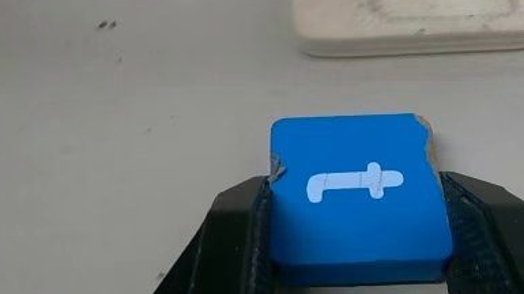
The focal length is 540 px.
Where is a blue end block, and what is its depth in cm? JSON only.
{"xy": [359, 208], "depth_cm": 9.0}
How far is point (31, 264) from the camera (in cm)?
9.6
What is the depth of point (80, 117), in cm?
11.2
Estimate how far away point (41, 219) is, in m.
0.10
